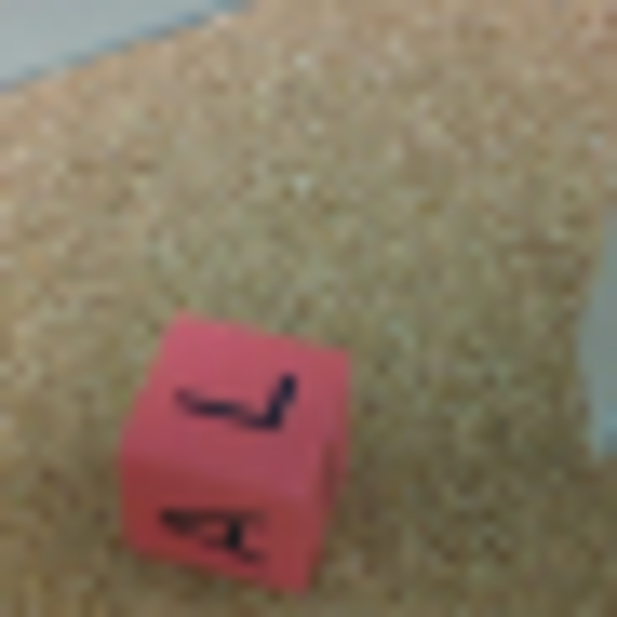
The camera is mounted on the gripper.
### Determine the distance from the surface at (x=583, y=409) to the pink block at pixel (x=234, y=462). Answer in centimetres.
about 8.7 centimetres

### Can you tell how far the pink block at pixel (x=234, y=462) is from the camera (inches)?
about 9.7 inches

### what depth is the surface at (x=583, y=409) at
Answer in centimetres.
about 29.8 centimetres

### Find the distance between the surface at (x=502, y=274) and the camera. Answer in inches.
about 12.6 inches

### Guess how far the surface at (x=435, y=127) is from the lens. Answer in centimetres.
about 35.1 centimetres

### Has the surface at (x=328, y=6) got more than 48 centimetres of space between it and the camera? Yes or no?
no

